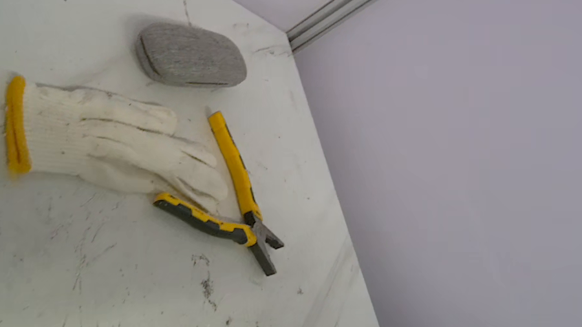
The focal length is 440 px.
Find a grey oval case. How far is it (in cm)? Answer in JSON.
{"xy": [191, 55], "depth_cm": 44.2}
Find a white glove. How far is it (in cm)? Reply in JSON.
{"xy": [104, 139], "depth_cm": 34.2}
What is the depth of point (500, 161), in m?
0.631
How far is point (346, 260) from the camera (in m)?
0.638
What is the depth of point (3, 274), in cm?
26.1
